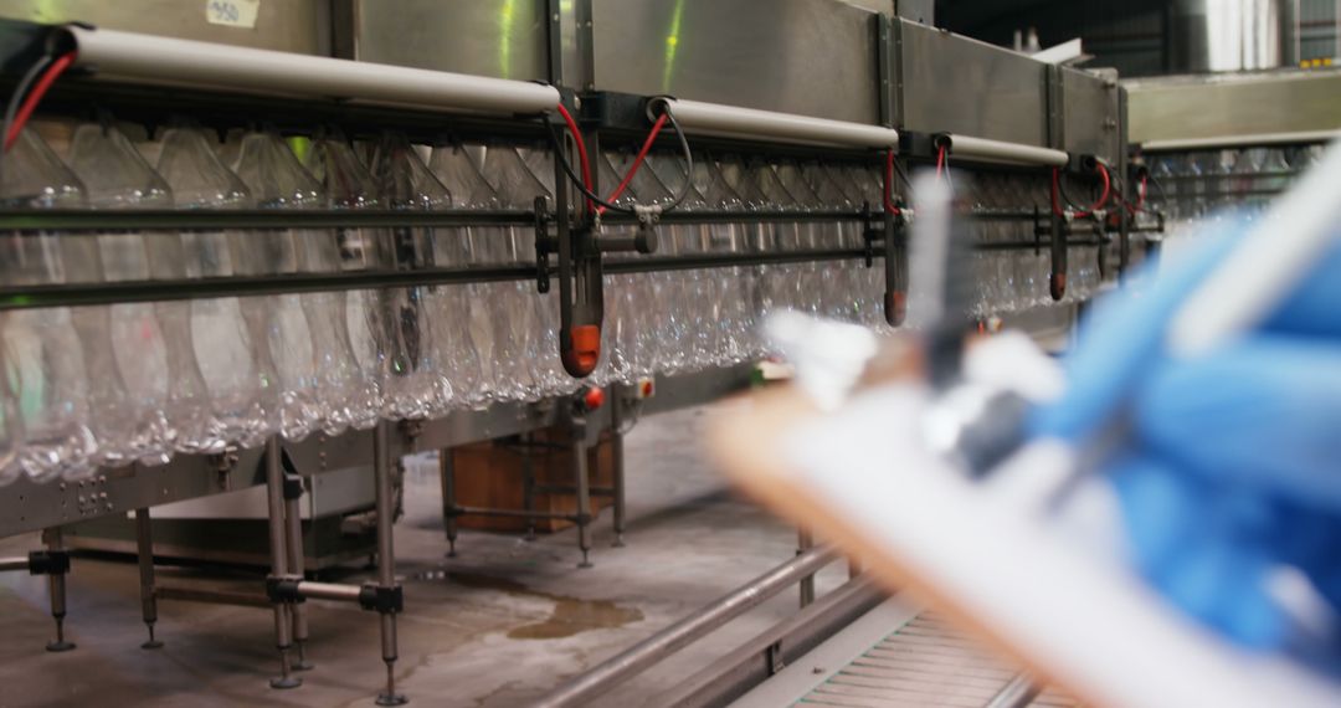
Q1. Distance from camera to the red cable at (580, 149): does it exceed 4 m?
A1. Nope.

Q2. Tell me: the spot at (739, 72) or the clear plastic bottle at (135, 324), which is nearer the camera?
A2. The clear plastic bottle at (135, 324).

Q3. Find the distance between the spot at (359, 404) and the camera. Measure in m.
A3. About 2.09 m.

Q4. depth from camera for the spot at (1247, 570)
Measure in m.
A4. About 1.18 m.

